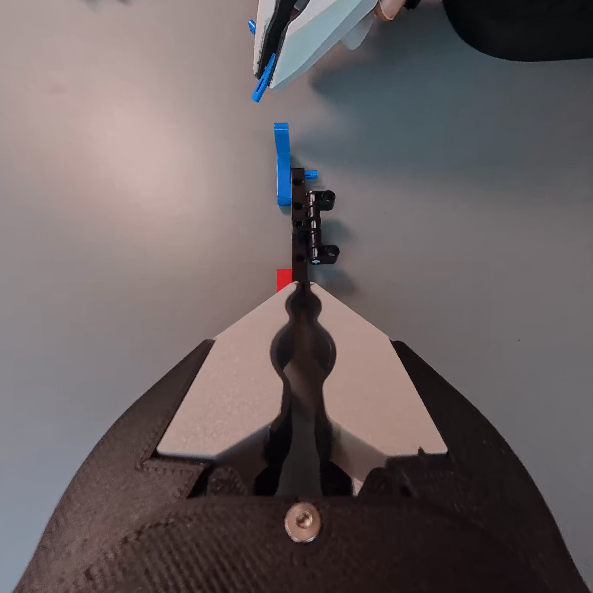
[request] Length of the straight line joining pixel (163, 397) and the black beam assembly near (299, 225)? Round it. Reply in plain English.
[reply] Estimated: 11 centimetres.
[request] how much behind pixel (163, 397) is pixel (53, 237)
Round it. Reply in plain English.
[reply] The gap is 10 centimetres.
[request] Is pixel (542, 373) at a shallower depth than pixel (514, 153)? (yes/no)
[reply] Yes.
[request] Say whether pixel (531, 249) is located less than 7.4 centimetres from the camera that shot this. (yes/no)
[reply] No.
